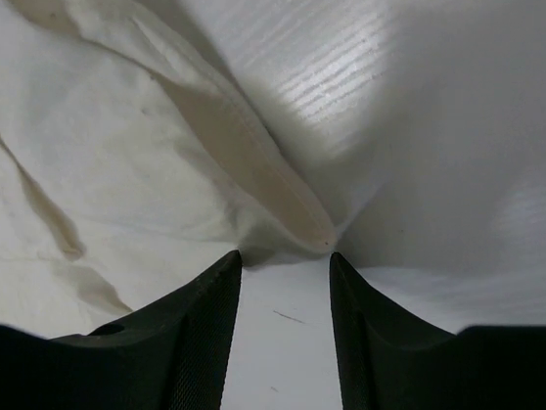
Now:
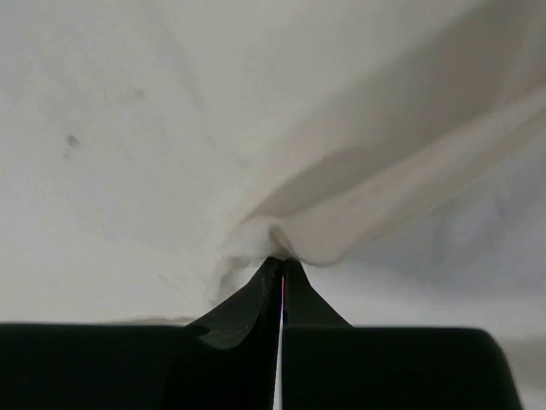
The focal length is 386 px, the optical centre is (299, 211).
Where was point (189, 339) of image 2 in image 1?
on the gripper
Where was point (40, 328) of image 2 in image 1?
on the gripper
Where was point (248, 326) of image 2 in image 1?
on the gripper
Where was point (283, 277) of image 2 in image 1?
on the gripper
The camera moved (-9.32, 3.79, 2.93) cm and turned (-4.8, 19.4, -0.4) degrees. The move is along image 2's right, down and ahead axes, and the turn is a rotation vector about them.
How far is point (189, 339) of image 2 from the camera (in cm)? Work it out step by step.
In image 1: it moves with the camera, so can't triangulate
Depth by eye ≈ 3.6 cm
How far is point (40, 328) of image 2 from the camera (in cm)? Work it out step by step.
In image 1: it moves with the camera, so can't triangulate
Depth by eye ≈ 3.4 cm
